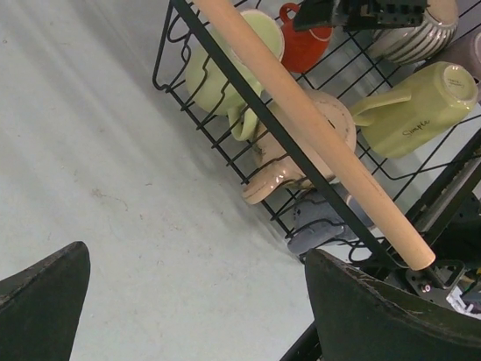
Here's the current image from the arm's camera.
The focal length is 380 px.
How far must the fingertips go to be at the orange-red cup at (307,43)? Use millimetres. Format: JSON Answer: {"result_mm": 385}
